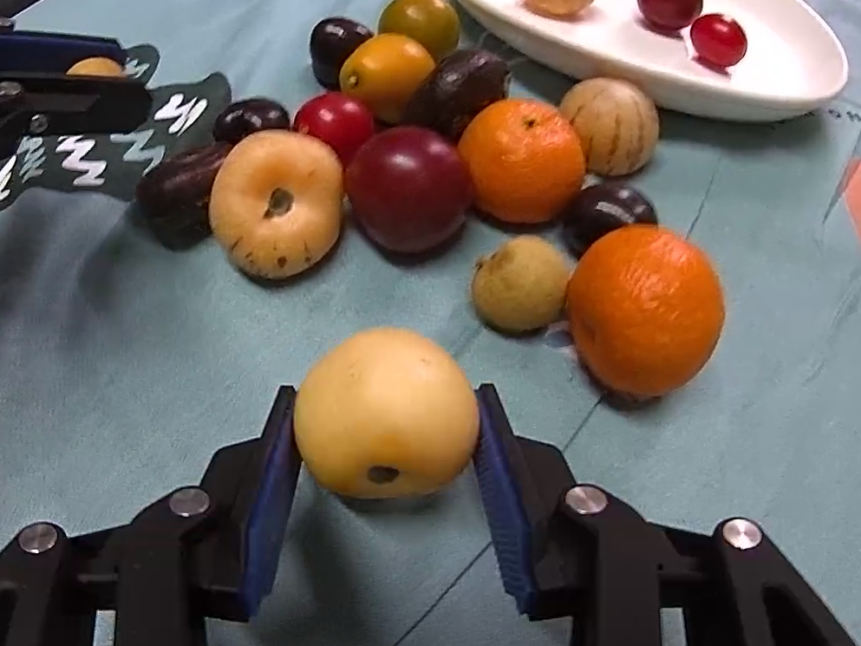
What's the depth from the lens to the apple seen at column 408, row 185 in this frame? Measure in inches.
6.3
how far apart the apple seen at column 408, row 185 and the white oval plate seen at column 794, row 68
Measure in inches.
10.4
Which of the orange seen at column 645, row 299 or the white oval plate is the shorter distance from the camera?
orange
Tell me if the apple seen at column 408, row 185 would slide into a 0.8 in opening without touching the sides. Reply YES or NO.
NO
